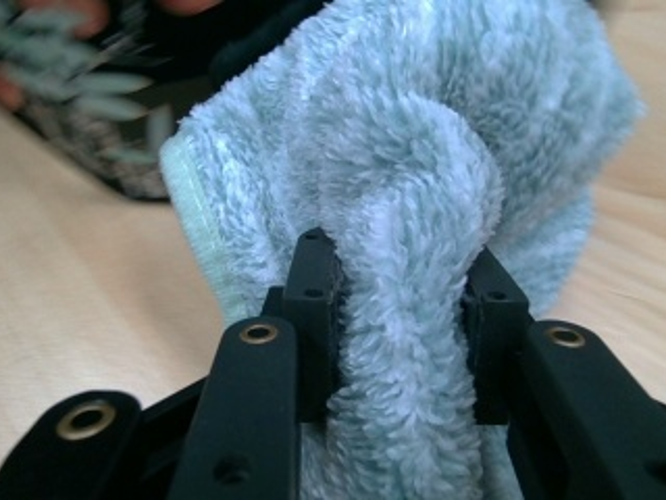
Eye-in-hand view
1. Is pixel column 259, row 234 nearer the camera than pixel column 431, row 417, or is it the reverse?
pixel column 431, row 417
2. depth of pixel column 336, row 253
I need it in inches. Digits only.
3.6
3. Where along the depth axis is pixel column 342, row 413, counting from the camera? I need it in inches. Digits only.
3.1
4. Between pixel column 369, row 244 and pixel column 577, row 196, what's closest to the camera?
pixel column 369, row 244
5. what is distance of pixel column 552, row 63 to the camera
I need it in inches. Digits only.
3.3
